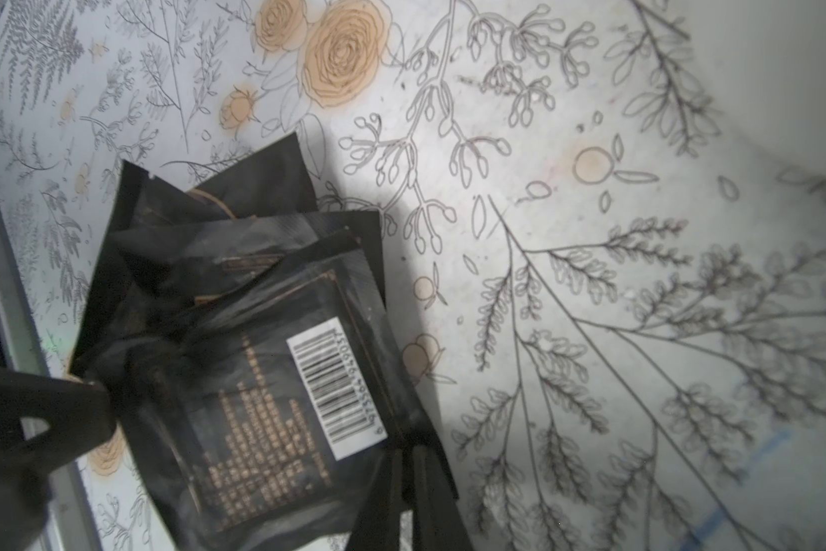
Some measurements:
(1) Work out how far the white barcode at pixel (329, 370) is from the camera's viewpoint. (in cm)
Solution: 9.3
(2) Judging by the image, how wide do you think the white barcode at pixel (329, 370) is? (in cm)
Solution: 1.6
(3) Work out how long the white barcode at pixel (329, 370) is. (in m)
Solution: 0.035
